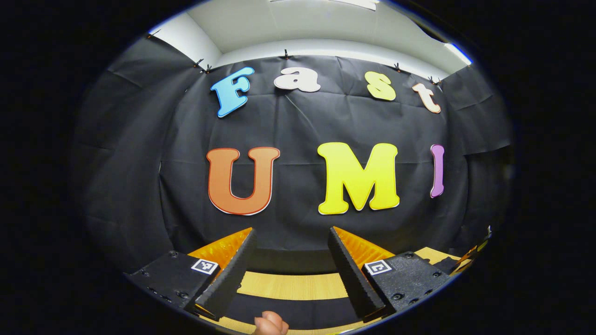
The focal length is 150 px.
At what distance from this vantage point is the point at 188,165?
0.532 metres

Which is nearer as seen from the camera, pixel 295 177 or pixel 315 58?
pixel 295 177

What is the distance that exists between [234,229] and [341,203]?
0.419m

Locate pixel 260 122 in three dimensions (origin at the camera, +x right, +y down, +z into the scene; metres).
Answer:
(-0.150, -0.225, 0.579)

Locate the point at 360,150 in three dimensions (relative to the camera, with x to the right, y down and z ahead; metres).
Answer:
(0.249, -0.088, 0.543)

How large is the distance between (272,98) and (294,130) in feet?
0.732

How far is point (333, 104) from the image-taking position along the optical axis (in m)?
0.589

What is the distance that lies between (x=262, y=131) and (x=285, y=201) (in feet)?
1.059

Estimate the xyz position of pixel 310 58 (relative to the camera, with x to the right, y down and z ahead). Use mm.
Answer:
(84, -755, 644)

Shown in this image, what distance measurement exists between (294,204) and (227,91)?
0.704 meters

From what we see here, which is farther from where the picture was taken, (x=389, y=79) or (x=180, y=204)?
(x=389, y=79)

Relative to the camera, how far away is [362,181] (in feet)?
1.701

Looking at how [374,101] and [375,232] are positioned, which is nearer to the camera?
[375,232]

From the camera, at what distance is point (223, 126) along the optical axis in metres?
0.590

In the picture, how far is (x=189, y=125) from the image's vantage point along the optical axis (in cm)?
56.6

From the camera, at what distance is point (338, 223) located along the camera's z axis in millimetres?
502

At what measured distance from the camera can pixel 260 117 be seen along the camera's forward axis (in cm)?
58.4

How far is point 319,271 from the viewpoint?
0.488 meters

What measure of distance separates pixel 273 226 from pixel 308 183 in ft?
0.727

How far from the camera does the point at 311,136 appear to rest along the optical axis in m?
0.560

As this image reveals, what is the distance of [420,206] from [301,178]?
0.574 metres
